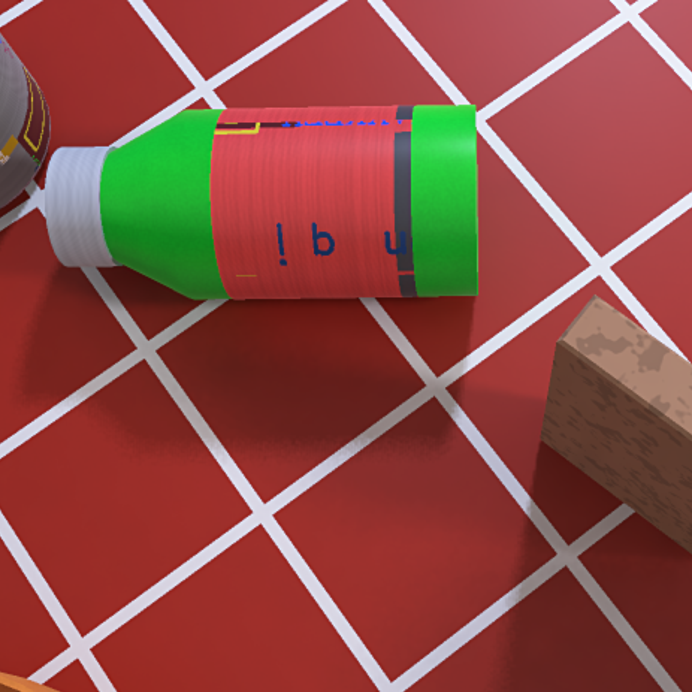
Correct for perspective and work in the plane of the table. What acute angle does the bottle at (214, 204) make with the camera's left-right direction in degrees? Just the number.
1
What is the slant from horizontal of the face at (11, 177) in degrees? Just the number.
90
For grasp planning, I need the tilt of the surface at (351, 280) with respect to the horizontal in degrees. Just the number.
76
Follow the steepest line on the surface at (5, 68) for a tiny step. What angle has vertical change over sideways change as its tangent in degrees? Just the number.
90
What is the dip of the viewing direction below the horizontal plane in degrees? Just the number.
72
